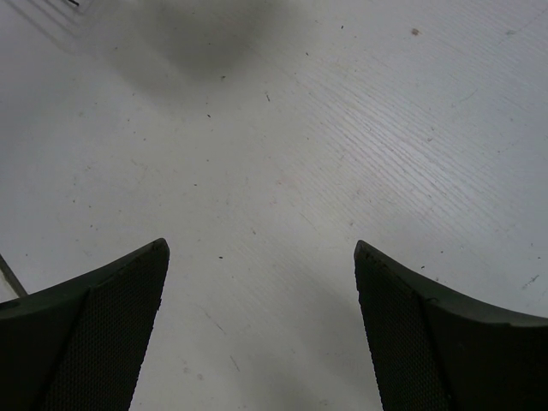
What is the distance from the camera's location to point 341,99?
0.309 meters

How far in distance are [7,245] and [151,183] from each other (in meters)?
0.222

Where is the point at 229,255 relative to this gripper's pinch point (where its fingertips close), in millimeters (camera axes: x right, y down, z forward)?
(-37, 27, 177)

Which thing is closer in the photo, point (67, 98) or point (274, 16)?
point (274, 16)

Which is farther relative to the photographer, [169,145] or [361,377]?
[169,145]

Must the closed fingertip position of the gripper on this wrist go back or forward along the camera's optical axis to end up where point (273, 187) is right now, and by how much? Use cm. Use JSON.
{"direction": "forward", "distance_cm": 17.0}

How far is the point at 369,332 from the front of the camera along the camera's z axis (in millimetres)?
125

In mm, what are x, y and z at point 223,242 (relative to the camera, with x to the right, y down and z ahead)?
(-49, 31, 329)

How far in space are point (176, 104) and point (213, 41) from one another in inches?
3.02

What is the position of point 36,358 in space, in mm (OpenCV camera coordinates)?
(-48, 30, 67)

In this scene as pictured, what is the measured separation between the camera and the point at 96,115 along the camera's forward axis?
15.55 inches

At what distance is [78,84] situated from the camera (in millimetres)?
409

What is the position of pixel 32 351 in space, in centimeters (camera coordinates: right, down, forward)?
(-4.8, 2.8, 6.7)

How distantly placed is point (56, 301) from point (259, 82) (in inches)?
11.76

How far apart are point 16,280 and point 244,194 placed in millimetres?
314

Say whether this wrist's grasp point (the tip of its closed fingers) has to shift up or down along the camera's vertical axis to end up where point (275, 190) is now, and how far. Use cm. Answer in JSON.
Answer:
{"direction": "up", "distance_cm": 3.6}

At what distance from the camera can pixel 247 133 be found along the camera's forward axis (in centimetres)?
33.4

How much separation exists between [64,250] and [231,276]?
8.44 inches

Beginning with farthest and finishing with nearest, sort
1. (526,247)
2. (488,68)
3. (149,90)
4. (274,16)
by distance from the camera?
1. (149,90)
2. (274,16)
3. (488,68)
4. (526,247)

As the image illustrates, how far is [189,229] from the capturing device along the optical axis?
1.122ft

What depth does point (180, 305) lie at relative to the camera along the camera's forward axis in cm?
33.7

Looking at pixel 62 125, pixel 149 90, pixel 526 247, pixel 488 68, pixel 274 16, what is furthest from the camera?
pixel 62 125

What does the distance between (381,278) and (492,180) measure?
0.703 ft

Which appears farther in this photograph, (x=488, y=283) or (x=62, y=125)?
(x=62, y=125)

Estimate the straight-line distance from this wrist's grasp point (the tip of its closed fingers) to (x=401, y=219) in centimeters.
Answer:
17.6

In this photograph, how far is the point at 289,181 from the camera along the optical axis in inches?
12.44

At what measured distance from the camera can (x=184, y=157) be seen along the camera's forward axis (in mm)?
352
